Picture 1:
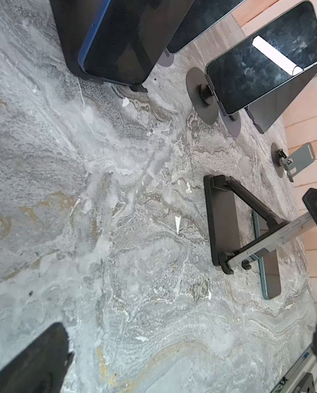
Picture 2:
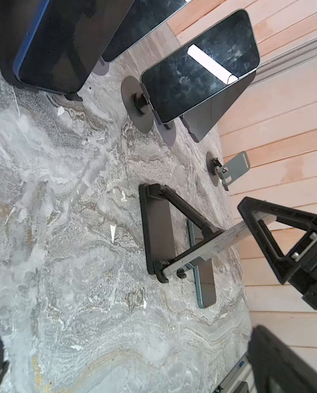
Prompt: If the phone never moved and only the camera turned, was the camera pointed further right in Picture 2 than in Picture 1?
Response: Yes

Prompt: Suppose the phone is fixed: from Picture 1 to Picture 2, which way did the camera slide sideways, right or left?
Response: Right

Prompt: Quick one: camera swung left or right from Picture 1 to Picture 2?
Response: Right

